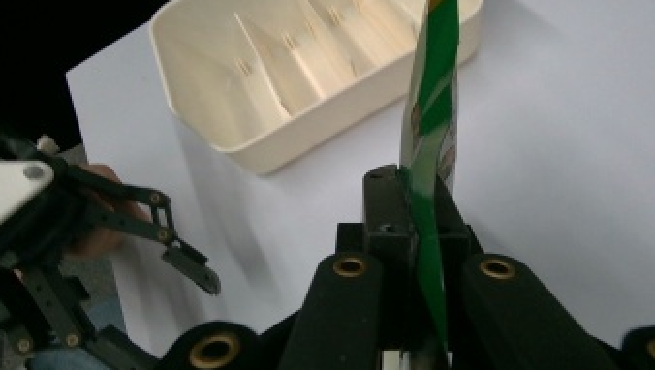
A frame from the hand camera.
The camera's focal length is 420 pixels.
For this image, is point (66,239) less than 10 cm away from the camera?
no
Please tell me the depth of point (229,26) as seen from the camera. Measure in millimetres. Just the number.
369
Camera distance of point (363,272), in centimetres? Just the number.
7.2
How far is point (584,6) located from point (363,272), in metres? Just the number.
0.354
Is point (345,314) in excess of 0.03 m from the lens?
yes
